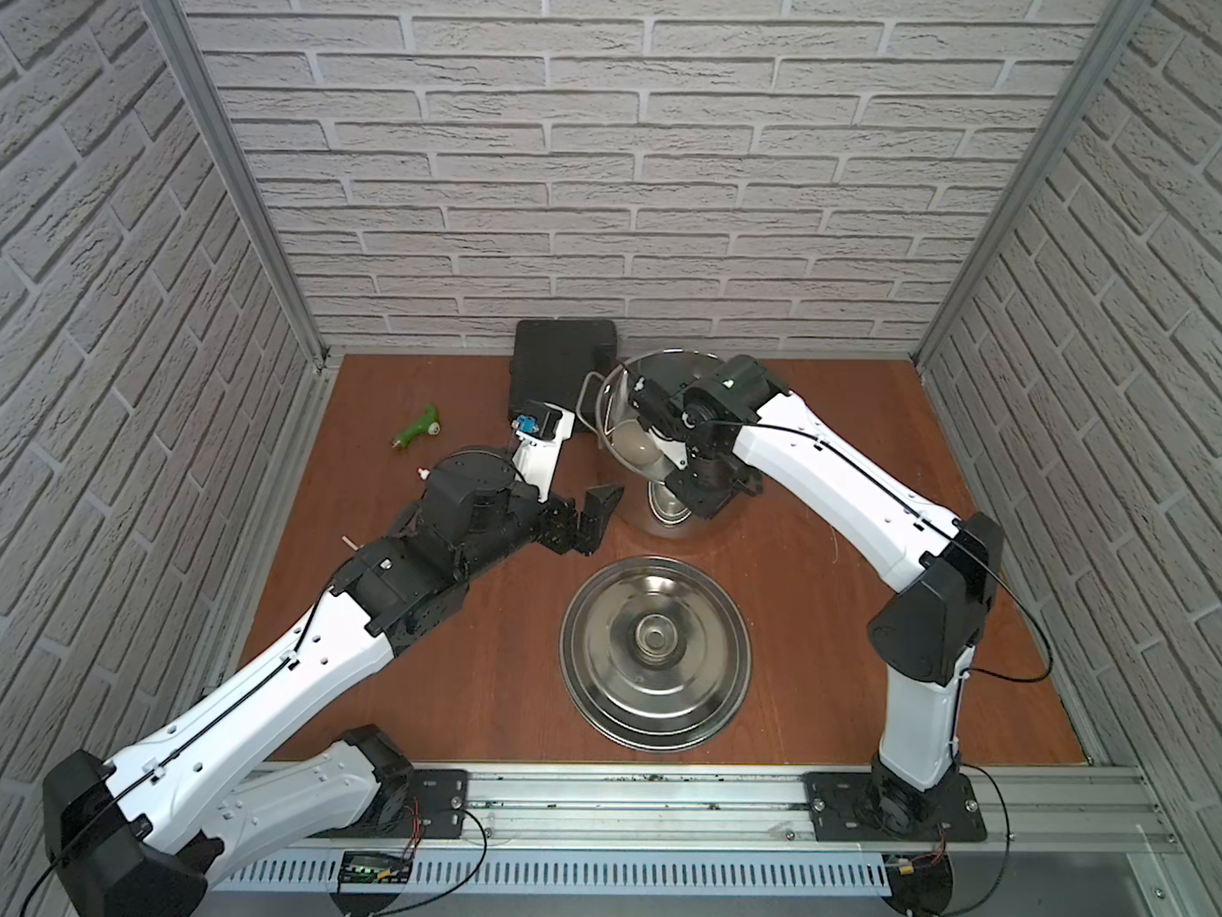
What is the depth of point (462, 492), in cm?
50.2
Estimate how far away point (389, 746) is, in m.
0.69
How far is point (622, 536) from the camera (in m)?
0.99
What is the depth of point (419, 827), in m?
0.73
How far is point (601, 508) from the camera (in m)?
0.62
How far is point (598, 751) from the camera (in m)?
0.80
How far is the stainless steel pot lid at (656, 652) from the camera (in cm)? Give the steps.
True size ≈ 26.5 cm
Edge pixels: (560, 652), (753, 652)
Size in pixels = 753 − 560 = 193 px
Focal length ≈ 640 px
Distance = focal length × true size ÷ size in pixels = 640 × 26.5 ÷ 193 = 87.9 cm
